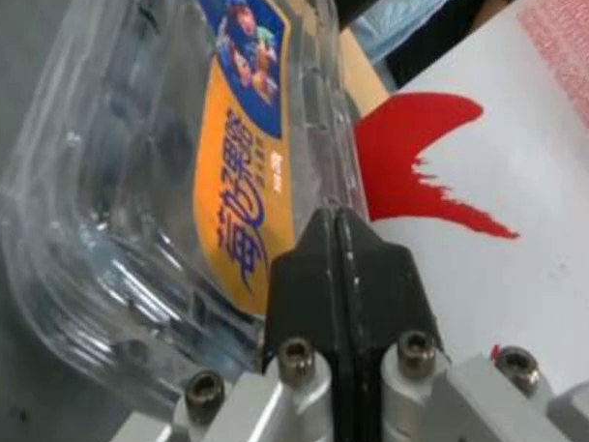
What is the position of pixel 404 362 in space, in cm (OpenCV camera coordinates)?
(2.2, 2.1, 9.6)

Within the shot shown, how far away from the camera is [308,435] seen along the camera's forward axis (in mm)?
95

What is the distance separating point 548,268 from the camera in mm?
245

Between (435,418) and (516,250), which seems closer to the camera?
(435,418)

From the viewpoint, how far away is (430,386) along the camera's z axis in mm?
95

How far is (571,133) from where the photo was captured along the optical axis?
25.9cm

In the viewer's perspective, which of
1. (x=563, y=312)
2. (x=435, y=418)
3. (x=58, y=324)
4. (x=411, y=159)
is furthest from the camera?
(x=411, y=159)

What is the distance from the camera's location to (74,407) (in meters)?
0.10

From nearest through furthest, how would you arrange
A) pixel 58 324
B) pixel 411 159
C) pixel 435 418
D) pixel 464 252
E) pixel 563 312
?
1. pixel 435 418
2. pixel 58 324
3. pixel 563 312
4. pixel 464 252
5. pixel 411 159

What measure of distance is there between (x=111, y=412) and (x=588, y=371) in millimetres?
215

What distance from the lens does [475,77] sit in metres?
0.31

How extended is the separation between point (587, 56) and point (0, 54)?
0.29m

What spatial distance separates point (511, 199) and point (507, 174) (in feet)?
0.04

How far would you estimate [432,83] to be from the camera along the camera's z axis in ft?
1.09

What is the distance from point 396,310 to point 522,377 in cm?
2.9

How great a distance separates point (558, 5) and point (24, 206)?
31.2 centimetres

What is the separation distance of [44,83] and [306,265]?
0.09 metres

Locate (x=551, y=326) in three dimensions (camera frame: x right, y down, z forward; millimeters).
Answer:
(129, 40, 238)

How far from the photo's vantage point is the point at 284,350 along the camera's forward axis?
0.10 meters

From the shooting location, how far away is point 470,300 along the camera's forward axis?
0.27m

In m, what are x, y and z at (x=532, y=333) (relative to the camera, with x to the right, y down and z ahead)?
(0.122, 0.043, 0.243)

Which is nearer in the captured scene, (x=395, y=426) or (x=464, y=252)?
(x=395, y=426)

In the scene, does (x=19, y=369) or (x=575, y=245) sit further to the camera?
(x=575, y=245)
